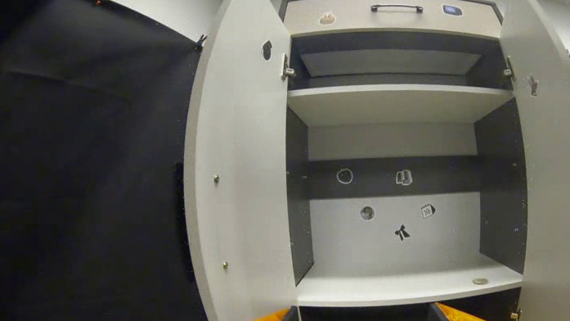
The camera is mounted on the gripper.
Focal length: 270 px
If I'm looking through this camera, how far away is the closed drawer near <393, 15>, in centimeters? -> The depth is 44.6 centimeters.
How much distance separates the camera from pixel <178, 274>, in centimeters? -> Around 81.5 centimeters.
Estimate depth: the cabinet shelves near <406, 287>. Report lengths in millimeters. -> I'd say 403 millimeters.
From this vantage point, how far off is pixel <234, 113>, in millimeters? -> Roughly 306 millimeters.
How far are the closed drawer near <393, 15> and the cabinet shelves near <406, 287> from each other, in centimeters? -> Looks like 64.1 centimeters.
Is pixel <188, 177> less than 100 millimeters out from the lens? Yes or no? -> no
